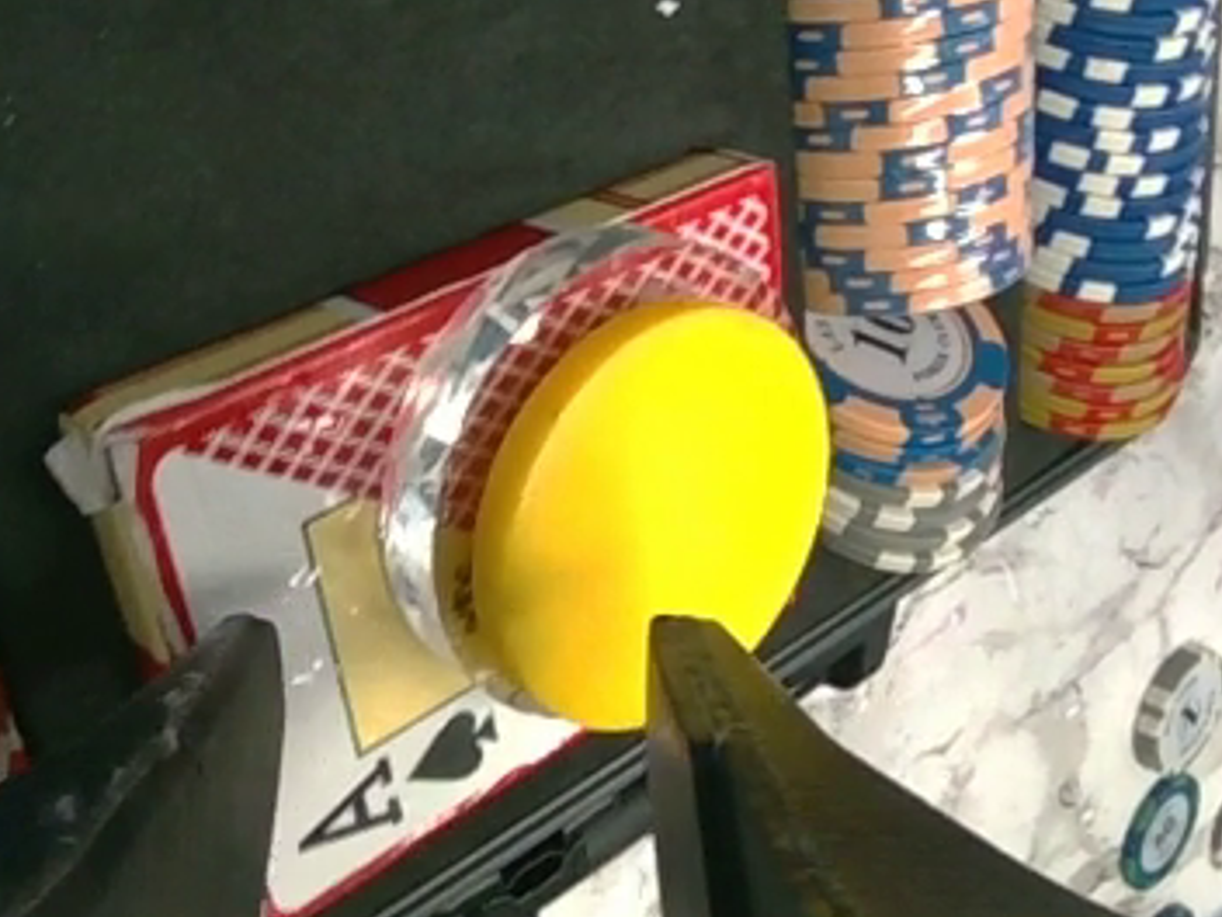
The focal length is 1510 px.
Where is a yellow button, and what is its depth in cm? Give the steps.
Pixel: (657, 467)
Endpoints: (558, 714), (737, 311)
Apparent size = √((737 − 558)² + (714 − 311)²) = 441 px
Real size ≈ 4.8 cm
Distance = focal length × real size ÷ apparent size = 1510 × 4.8 ÷ 441 = 16.4 cm
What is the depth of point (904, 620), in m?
0.343
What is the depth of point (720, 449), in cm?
16.8
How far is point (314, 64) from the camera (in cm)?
14.9
